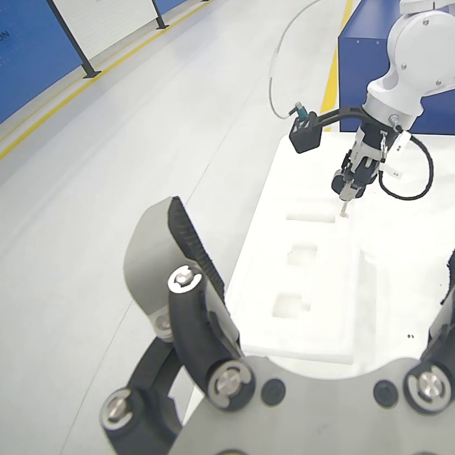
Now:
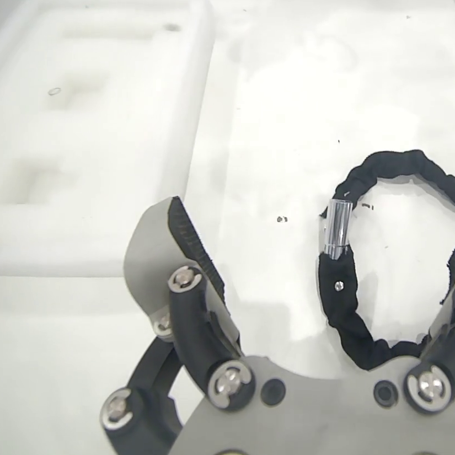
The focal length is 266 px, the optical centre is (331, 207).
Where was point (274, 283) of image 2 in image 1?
hidden
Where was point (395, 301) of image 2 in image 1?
out of view
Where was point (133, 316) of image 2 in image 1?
hidden
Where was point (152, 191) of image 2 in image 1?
[349, 318]
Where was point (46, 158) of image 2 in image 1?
[291, 293]
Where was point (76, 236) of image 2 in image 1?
[316, 340]
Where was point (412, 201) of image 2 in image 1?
out of view
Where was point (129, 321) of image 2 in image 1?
hidden
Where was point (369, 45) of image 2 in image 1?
[454, 214]
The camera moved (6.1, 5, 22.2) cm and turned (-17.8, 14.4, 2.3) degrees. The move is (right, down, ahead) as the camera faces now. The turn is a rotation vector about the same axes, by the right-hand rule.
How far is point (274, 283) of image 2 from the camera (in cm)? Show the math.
Same point in image 1: hidden, so can't triangulate
Estimated depth ≈ 21.2 cm
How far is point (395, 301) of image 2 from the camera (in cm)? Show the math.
Same point in image 1: out of view, so can't triangulate
Estimated depth ≈ 21.9 cm
